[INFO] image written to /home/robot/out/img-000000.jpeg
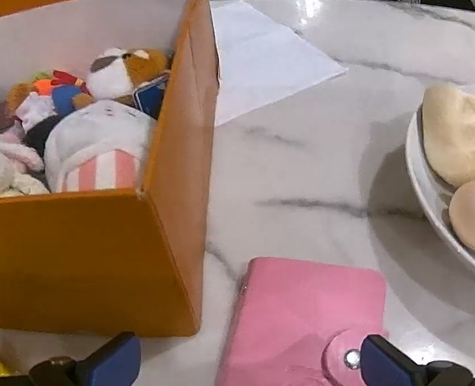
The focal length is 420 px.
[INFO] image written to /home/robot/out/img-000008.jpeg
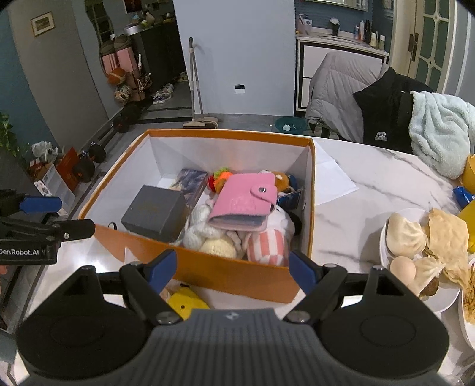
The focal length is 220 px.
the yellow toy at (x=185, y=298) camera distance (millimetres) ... 271
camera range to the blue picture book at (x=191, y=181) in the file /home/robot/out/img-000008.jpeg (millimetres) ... 406
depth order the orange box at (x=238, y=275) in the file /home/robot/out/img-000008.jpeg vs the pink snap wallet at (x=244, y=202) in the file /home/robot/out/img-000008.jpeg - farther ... pink snap wallet
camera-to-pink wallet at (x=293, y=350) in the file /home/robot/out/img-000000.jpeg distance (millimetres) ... 185
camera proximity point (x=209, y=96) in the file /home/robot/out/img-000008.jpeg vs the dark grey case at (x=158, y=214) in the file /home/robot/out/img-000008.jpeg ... dark grey case at (x=158, y=214) in the file /home/robot/out/img-000008.jpeg
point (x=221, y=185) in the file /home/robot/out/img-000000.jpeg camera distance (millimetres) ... 280
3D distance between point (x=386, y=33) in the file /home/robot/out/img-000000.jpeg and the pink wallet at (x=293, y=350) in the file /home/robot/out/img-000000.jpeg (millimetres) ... 351
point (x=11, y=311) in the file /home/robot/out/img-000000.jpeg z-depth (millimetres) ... 198
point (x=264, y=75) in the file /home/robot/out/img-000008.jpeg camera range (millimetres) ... 1604
